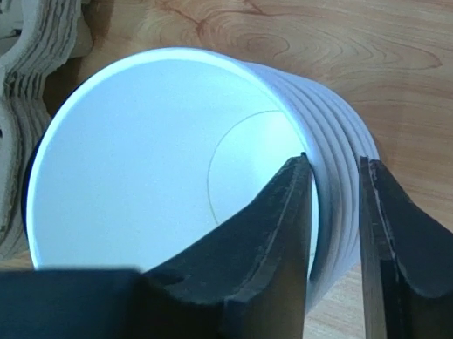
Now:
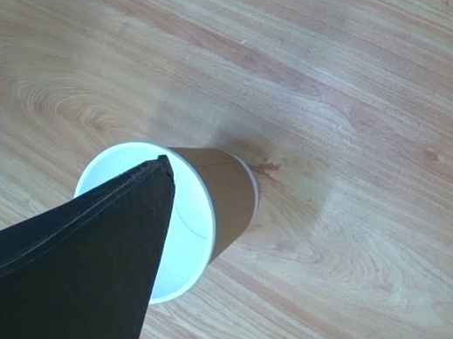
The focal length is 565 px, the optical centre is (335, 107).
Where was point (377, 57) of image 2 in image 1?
out of view
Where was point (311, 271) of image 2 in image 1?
out of view
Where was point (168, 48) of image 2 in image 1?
out of view
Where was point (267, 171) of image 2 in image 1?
out of view
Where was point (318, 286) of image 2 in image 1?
out of view
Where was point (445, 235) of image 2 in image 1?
out of view
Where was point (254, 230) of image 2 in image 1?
out of view
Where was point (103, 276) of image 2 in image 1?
on the gripper
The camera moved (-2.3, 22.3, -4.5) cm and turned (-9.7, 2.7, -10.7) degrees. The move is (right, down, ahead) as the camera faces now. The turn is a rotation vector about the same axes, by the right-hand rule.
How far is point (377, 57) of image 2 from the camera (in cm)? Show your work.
Same point in image 1: out of view, so can't triangulate
Estimated depth ≈ 36.0 cm
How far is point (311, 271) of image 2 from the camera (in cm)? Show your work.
Same point in image 1: out of view, so can't triangulate
Estimated depth ≈ 37.6 cm
